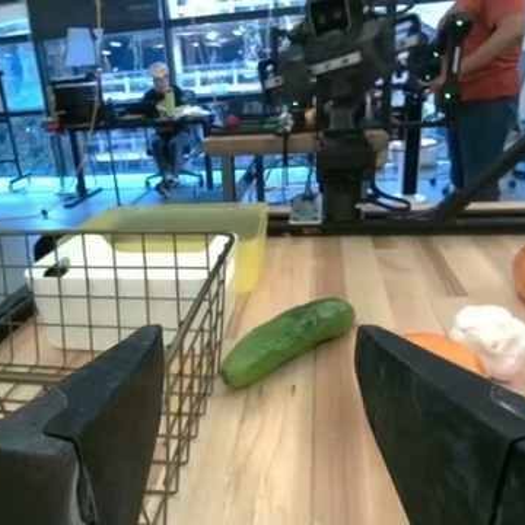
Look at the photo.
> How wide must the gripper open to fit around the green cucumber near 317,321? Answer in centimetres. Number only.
3.7
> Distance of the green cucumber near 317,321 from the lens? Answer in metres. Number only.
0.429
